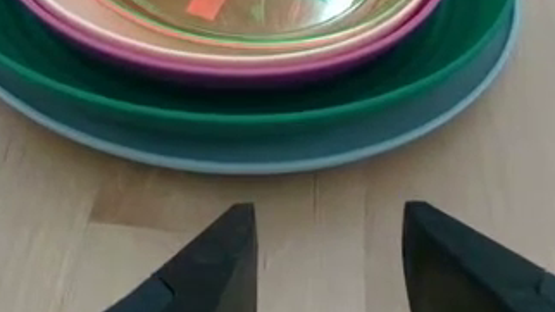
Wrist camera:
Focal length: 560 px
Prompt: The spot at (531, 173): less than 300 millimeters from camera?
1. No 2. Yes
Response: 2. Yes

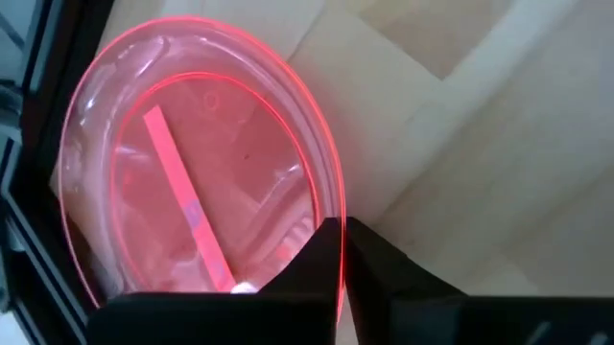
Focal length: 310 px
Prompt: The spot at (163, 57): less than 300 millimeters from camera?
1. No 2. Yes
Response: 2. Yes

